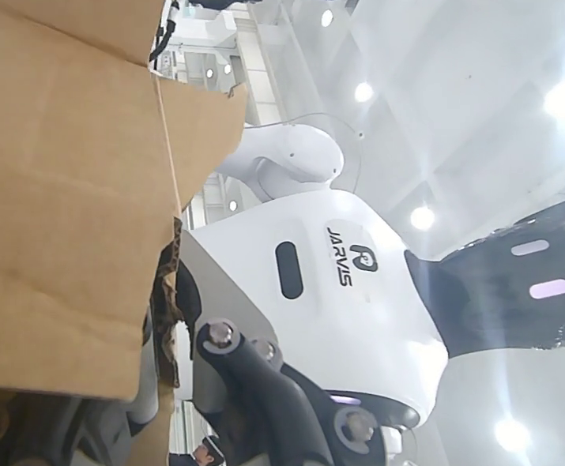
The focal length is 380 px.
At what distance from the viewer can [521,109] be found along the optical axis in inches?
160.48

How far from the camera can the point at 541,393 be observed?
3.740 meters

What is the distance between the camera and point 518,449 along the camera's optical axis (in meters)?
3.869

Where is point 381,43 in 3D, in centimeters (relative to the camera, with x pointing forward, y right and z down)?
(504.6, 118.4, -231.1)

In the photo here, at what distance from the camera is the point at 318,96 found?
5.880 metres

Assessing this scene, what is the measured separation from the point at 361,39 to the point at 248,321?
19.003 feet

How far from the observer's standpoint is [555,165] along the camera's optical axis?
3920 mm

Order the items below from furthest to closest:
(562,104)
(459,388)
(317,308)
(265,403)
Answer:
(459,388) → (562,104) → (317,308) → (265,403)

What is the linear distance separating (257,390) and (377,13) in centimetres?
575.8

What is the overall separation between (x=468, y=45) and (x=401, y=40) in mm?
792

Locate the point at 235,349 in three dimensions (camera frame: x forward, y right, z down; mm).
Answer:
(85, -10, 26)

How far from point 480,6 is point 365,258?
15.641 ft

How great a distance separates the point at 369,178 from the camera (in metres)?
5.362

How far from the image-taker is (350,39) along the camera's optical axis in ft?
17.570

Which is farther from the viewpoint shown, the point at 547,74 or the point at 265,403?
the point at 547,74

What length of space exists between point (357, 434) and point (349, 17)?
237.45 inches

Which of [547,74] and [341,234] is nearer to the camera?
[341,234]

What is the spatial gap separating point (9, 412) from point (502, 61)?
16.059 feet

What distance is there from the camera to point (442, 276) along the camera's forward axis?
55.7 centimetres

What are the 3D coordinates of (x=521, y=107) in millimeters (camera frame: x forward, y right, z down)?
(4084, 2168, -1165)

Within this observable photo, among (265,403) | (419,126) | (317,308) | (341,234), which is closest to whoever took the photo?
(265,403)

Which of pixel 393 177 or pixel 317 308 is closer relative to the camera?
pixel 317 308

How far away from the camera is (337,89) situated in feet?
18.394
